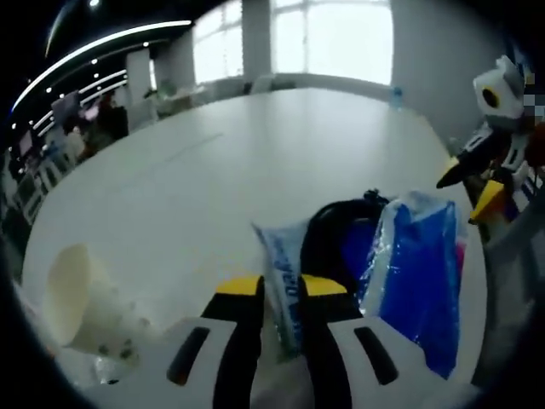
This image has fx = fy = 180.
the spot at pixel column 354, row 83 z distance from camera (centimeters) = 175.7
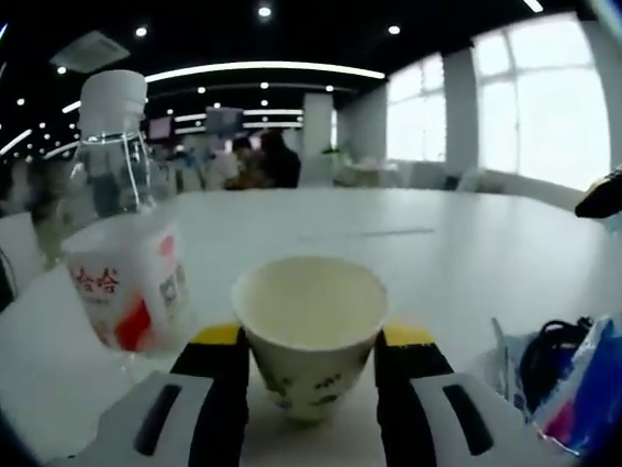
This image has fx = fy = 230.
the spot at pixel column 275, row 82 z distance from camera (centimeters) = 427.0
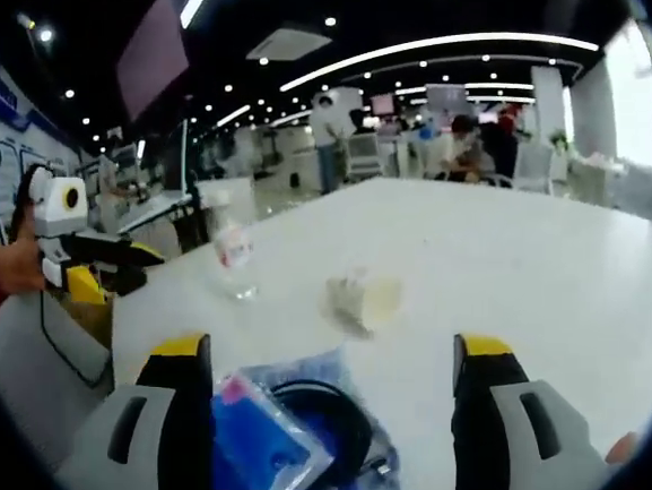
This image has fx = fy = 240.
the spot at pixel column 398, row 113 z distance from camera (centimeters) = 294.5
